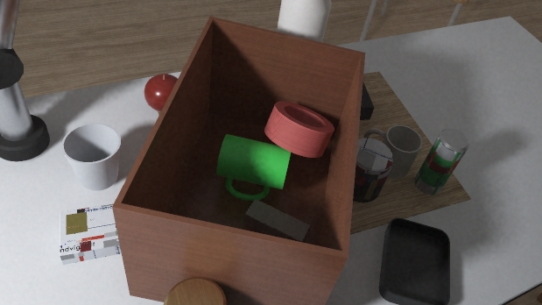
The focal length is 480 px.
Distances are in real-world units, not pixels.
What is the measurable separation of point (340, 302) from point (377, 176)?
0.210m

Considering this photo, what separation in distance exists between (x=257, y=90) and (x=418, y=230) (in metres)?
0.378

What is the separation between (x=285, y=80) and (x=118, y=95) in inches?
13.21

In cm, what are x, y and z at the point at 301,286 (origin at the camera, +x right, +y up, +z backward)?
(3.8, -16.3, -59.1)

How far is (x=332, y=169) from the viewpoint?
2.700 ft

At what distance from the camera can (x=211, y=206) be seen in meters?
0.804

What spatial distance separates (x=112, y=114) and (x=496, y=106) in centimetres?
83.5

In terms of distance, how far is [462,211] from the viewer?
86.6 centimetres

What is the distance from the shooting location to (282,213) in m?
0.778

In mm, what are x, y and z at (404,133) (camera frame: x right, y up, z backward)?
(254, 36, -890)

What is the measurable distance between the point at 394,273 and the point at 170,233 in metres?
0.391

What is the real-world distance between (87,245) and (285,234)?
0.286 m

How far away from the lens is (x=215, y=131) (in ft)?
2.994

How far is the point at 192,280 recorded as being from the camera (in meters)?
0.607

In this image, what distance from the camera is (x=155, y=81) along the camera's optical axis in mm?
889

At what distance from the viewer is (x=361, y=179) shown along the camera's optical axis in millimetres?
796

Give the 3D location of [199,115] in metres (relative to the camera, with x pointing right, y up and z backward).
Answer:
(-0.124, 0.065, -0.847)

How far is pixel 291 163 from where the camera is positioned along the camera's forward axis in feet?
2.899
